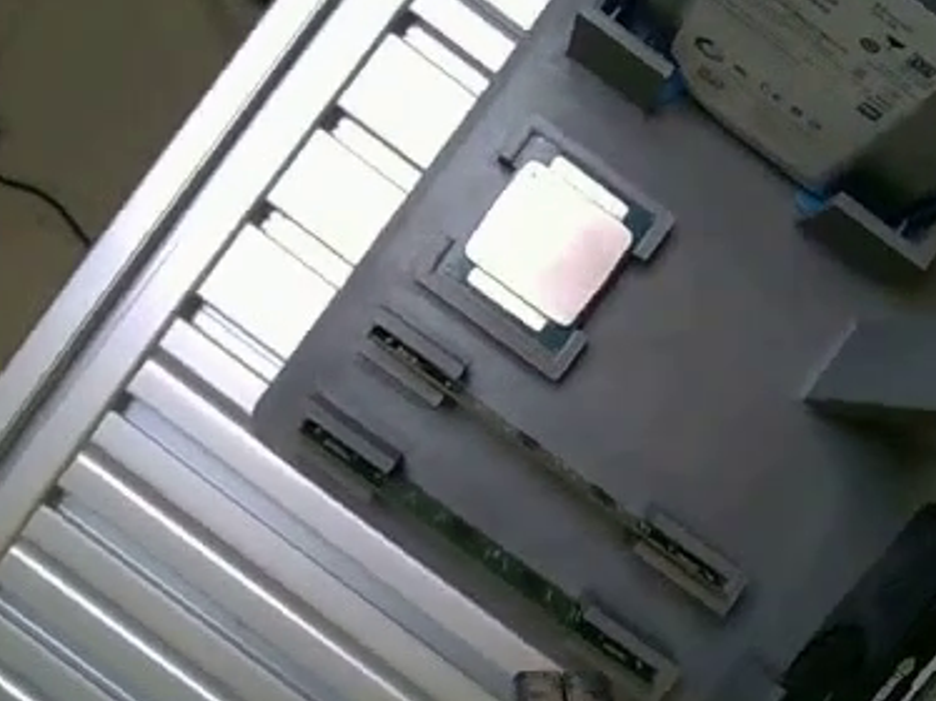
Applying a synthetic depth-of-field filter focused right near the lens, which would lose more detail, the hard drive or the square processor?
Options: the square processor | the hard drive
the square processor
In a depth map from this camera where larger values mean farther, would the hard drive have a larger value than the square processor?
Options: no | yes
no
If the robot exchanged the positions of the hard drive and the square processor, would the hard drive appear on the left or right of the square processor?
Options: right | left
left
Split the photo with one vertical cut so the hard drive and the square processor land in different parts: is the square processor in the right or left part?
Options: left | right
left
